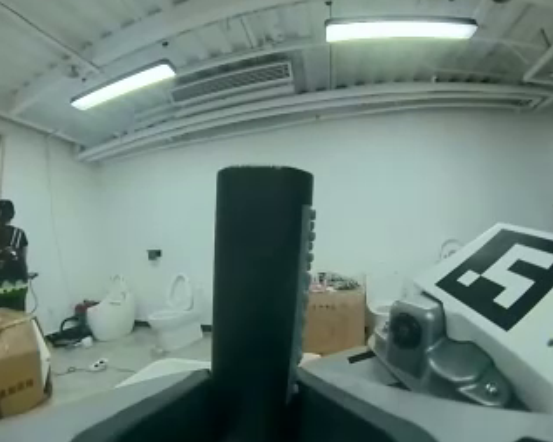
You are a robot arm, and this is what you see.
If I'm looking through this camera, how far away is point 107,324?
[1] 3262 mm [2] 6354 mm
1
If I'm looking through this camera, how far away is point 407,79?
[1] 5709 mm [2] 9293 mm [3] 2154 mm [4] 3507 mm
4
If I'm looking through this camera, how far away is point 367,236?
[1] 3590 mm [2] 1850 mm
1
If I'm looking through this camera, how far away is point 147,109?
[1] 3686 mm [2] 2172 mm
1
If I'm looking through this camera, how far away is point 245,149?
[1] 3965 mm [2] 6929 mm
1
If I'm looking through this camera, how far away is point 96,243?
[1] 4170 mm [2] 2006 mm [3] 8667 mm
1
